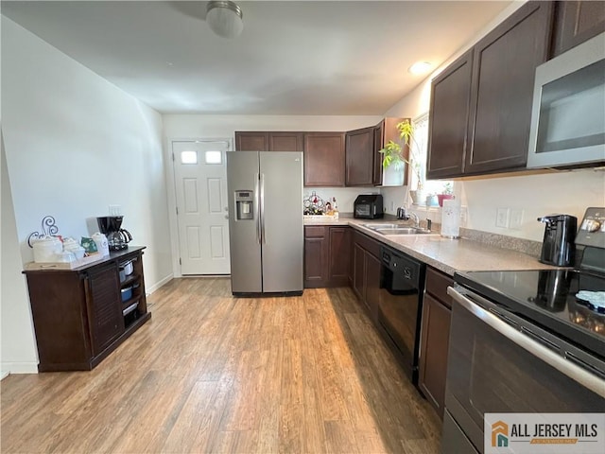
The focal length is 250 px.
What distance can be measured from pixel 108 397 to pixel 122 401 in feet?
0.39

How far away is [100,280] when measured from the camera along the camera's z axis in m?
2.03

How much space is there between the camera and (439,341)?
135cm

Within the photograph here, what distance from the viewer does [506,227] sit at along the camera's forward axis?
1.66m

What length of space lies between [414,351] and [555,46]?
1676mm

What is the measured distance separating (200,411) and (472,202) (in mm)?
2379

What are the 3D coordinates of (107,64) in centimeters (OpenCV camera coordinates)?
(-178, -148, 232)

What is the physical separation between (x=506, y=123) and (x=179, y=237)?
4.09 meters

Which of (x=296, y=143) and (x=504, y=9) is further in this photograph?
(x=296, y=143)

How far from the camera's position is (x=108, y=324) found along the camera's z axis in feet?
6.83

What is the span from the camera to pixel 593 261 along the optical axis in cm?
110

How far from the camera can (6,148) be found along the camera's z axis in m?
1.69

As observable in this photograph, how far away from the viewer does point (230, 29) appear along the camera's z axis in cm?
165

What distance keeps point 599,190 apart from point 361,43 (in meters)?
1.75

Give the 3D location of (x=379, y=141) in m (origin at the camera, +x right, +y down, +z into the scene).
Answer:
(0.95, -1.05, 3.13)

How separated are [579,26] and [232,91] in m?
2.80

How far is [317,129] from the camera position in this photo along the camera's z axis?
3938 millimetres

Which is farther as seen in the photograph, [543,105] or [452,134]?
[452,134]

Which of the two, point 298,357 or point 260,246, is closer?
point 298,357

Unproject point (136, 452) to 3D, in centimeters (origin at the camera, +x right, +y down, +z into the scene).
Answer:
(-84, 114, 129)

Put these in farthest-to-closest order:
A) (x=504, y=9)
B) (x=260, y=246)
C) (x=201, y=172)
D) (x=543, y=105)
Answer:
(x=201, y=172), (x=260, y=246), (x=504, y=9), (x=543, y=105)

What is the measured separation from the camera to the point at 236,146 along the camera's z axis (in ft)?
12.0

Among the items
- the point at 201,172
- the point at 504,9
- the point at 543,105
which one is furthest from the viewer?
the point at 201,172
